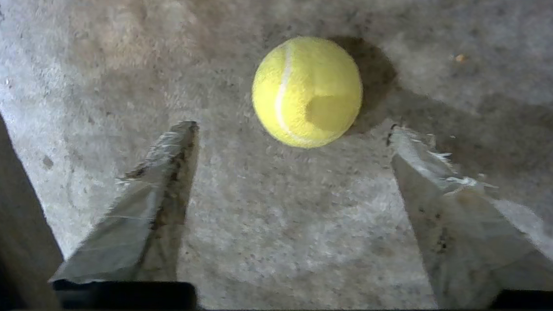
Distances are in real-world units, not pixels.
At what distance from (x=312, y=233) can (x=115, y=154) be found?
0.237 metres

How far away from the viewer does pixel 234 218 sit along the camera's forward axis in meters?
0.302

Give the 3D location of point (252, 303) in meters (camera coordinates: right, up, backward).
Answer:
(-0.026, -0.157, -0.333)

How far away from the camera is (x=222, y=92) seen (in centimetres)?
25.9

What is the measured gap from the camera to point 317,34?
211mm

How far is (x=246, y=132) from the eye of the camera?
26.2 cm

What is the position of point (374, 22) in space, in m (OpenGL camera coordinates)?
(0.060, 0.082, -0.194)

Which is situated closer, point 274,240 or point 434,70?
point 434,70

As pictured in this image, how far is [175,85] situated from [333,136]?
0.531 ft

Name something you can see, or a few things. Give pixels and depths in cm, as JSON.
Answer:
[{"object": "stained concrete floor", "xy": [265, 228], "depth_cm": 29.0}]

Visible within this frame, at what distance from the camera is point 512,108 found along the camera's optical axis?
0.591ft

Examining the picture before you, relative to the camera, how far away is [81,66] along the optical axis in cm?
32.4

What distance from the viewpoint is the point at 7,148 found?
0.460 metres

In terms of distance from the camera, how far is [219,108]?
266 millimetres

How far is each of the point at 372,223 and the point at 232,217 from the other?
0.131 metres

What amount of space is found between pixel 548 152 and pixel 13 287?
2.995ft

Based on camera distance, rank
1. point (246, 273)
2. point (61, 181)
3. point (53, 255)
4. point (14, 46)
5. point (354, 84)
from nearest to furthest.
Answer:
point (354, 84) → point (246, 273) → point (14, 46) → point (61, 181) → point (53, 255)

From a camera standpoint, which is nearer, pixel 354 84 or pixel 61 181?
pixel 354 84
